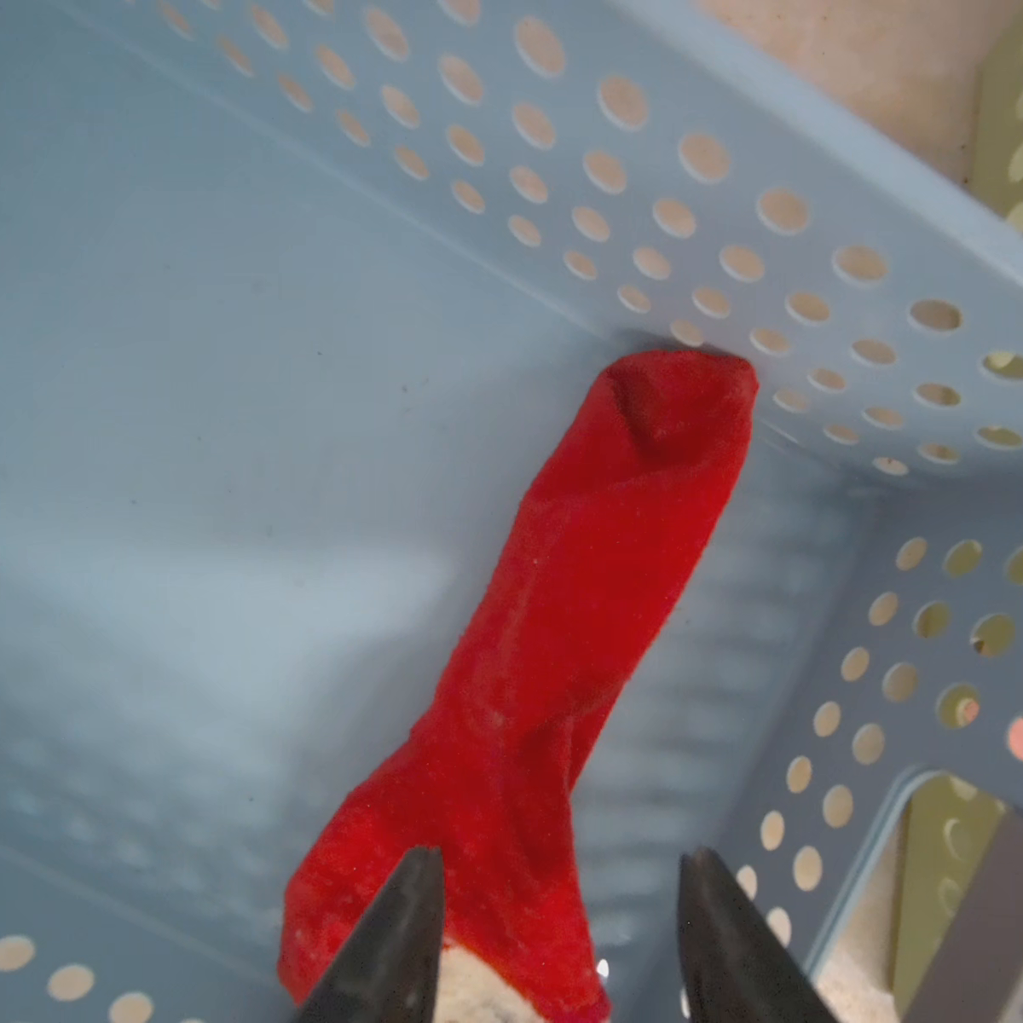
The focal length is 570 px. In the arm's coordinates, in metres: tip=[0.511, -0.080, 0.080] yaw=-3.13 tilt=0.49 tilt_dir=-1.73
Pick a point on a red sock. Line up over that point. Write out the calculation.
Red sock: pixel (592, 575)
Going straight down, the gripper lands at: (524, 742)
Gap right in the picture ≈ 0.013 m
Gap up in the picture ≈ 0.044 m
Picture right, in the arm's axes = (cos(yaw), sin(yaw)) = (cos(-3.13), sin(-3.13)) = (-1.000, -0.012)
Picture up, in the arm's axes = (-sin(yaw), cos(yaw)) = (0.012, -1.000)
Move = gap right × picture right + gap up × picture up = 0.013 × (-1.000, -0.012) + 0.044 × (0.012, -1.000) = (-0.012, -0.044) m
Goal = tip + move = (0.511, -0.080) + (-0.012, -0.044) = (0.499, -0.124) m
Distance to move = √((-0.012)² + (-0.044)²) = 0.046 m
Lined up to begin with (within 0.02 m)? 0.046 ≥ 0.02, so no
